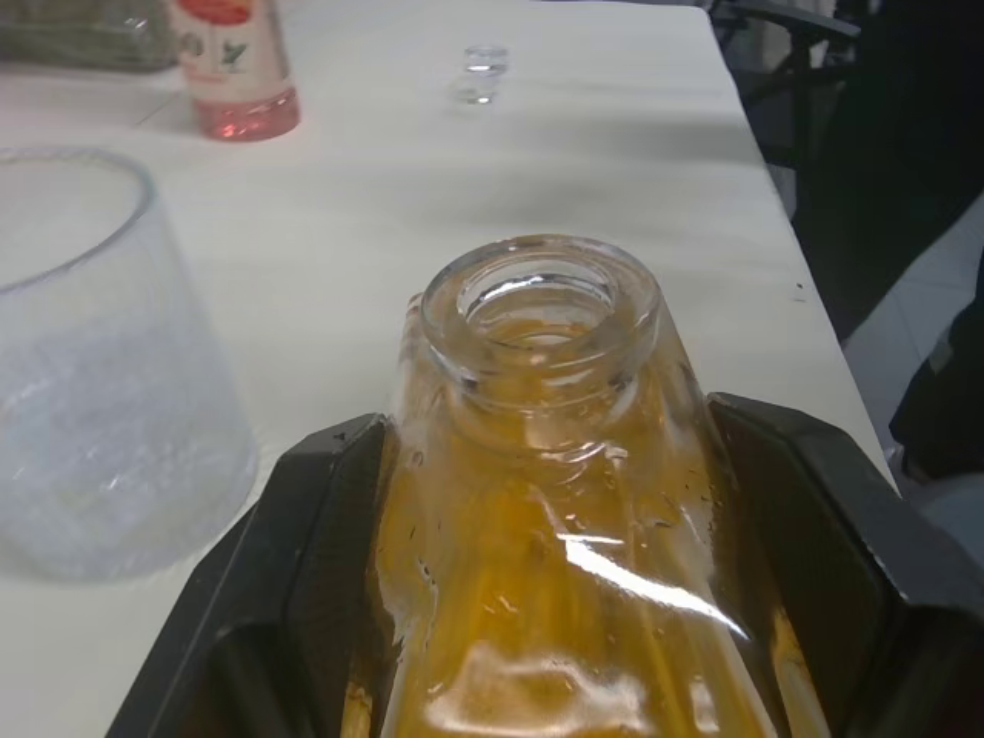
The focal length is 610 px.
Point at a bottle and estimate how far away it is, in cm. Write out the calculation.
Location: (231, 39)
Edge pixels: (186, 77), (285, 53)
Span in the image = sqrt((285 - 186)^2 + (77 - 53)^2) = 102 px
Real span: about 6.0 cm
Depth = focal length * real span / span in the image = 610 * 6.0 / 102 = 35.9 cm
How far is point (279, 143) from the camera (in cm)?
37.1
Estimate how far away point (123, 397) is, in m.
0.136
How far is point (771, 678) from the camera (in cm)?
6.5
